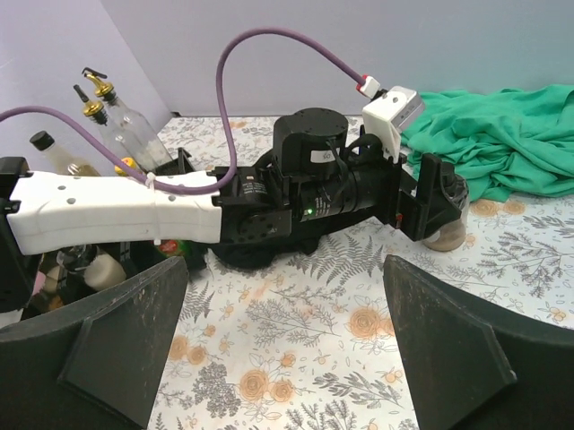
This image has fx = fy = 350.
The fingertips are 348 millimeters off the table.
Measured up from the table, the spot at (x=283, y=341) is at 0 millimeters.
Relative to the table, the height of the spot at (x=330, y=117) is 272 millimeters.
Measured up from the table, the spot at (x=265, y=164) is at 228 millimeters.
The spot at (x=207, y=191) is 259 millimeters above the table.
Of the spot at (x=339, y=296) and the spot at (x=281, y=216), the spot at (x=339, y=296) is lower.
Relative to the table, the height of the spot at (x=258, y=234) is 198 millimeters.
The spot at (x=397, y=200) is 154 millimeters above the table.
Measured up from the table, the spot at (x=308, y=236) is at 33 millimeters.
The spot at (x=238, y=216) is 228 millimeters above the table.
